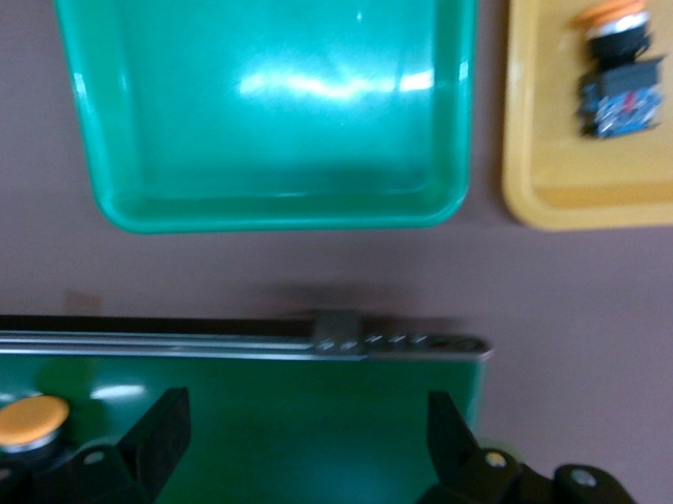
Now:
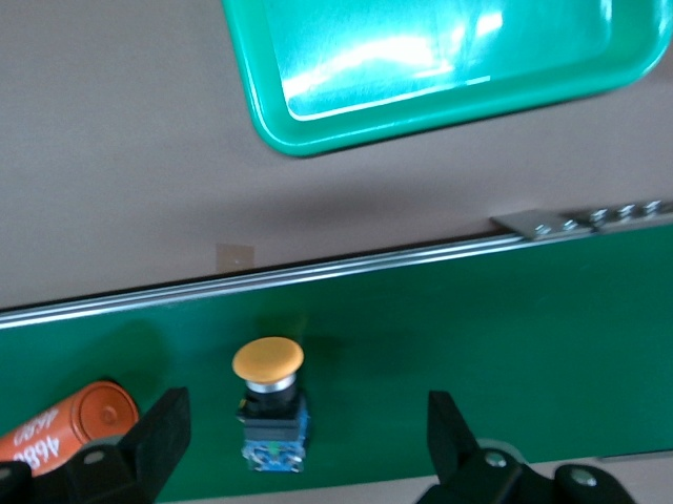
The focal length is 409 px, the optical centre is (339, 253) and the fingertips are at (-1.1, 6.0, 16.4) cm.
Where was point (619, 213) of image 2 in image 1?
[391, 343]
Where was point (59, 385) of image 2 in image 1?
out of view
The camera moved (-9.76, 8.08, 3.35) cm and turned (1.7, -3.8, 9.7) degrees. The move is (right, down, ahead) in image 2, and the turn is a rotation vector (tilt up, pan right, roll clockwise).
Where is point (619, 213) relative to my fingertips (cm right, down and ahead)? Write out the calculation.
Match in image 1: (391, 343)
Lens distortion: small
Corrected for the turn = (391, 343) rotated by (-1.7, 3.8, -9.7) degrees = (435, 344)
Parallax in x = 435 - 619 = -184 px
Pixels from centre = 435 - 339 = 96 px
Depth = (focal length * move right - pixels from centre * move ahead) / parallax = (409 * (-9.76) - 96 * 3.35) / (-184) = (-3991.84 - 321.6) / (-184) = -4313.44 / (-184) = 23.4 cm
Right of the camera ~ 16.3 cm
Down from the camera ~ -2.3 cm
Offset = (right, down, depth) - fingertips = (16.3, -2.3, 23.4) - (-1.1, 6.0, 16.4) = (17.4, -8.3, 7.0) cm
Would the fingertips close on that exact spot? no
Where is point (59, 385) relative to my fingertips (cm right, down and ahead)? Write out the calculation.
Match in image 1: out of view, so can't triangulate
Depth by eye ~ 26.0 cm
Right of the camera ~ -18.1 cm
Down from the camera ~ 8.5 cm
Offset = (right, down, depth) - fingertips = (-18.1, 8.5, 26.0) - (-1.1, 6.0, 16.4) = (-17.0, 2.5, 9.6) cm
Would the fingertips close on that exact spot? no
